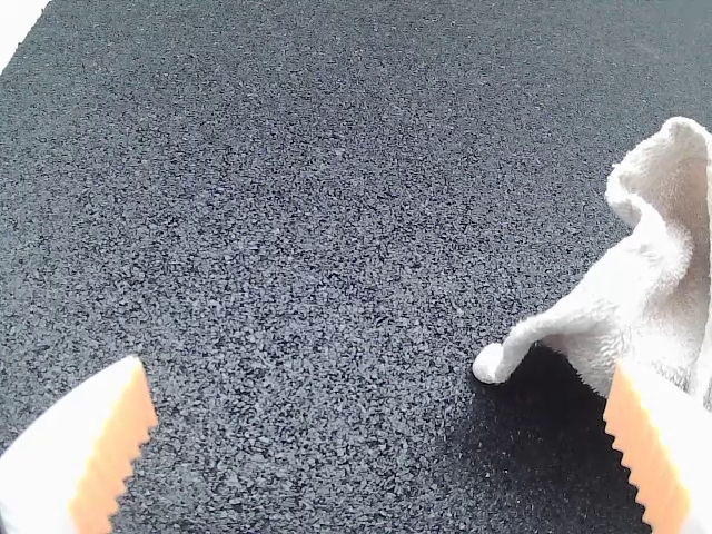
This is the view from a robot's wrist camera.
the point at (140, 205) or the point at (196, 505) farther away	the point at (140, 205)
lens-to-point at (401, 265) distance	21.5cm
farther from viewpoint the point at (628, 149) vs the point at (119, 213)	the point at (628, 149)
